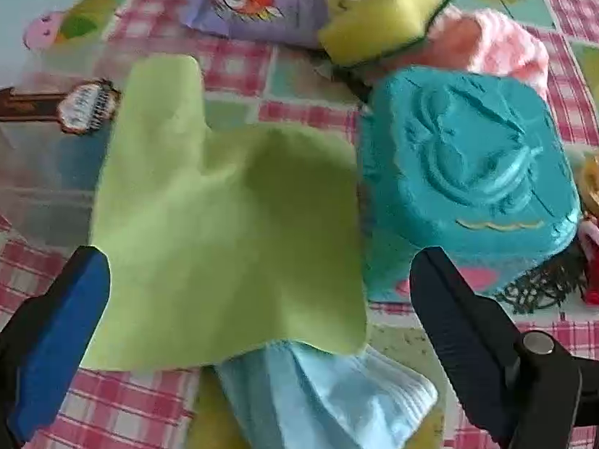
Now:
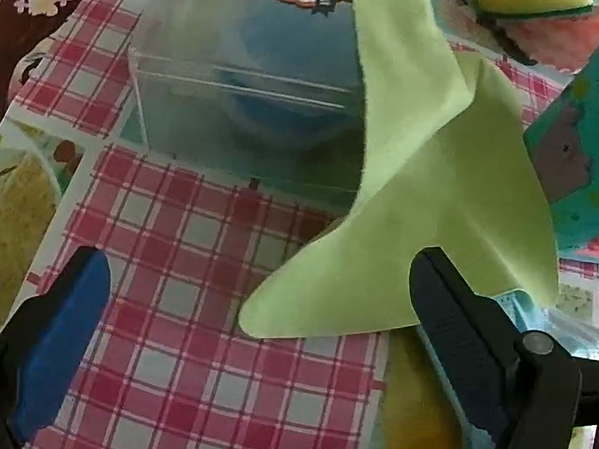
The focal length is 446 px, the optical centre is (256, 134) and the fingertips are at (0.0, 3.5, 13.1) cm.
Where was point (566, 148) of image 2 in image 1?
[361, 197]
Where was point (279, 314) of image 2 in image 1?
[98, 352]
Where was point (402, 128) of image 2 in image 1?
[125, 217]
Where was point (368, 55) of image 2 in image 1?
[110, 163]
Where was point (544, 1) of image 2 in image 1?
[371, 46]
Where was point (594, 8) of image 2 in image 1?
[428, 39]
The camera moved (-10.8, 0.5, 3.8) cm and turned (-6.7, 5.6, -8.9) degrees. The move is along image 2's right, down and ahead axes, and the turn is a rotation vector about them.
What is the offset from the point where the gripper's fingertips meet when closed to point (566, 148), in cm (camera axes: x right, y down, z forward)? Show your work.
In image 1: (361, 197)
Lens distortion: too large to triangulate
Estimated depth ~ 15.6 cm
Right of the camera ~ 13.1 cm
Down from the camera ~ 0.6 cm
Offset = (right, down, depth) - fingertips = (13.1, 0.6, 15.6) - (0.0, 3.5, 13.1) = (13.1, -2.9, 2.5) cm
Between the fingers? no
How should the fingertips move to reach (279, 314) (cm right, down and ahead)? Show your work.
In image 1: (98, 352)
Lens distortion: too large to triangulate
Estimated depth ~ 13.5 cm
Right of the camera ~ 0.8 cm
Down from the camera ~ 5.8 cm
Offset = (right, down, depth) - fingertips = (0.8, 5.8, 13.5) - (0.0, 3.5, 13.1) = (0.8, 2.3, 0.4) cm
Between the fingers? no
